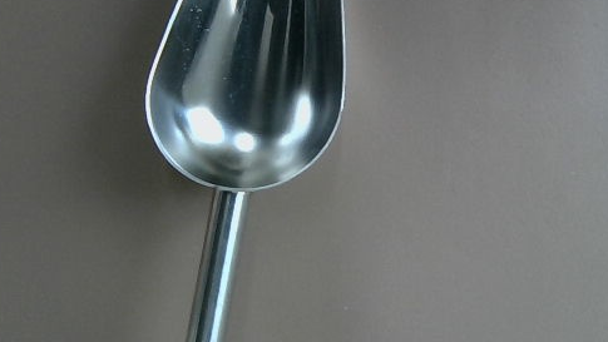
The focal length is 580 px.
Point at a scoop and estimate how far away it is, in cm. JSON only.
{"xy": [246, 82], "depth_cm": 31.5}
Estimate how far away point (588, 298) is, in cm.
32.1
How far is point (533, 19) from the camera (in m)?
0.313
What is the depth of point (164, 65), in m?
0.303
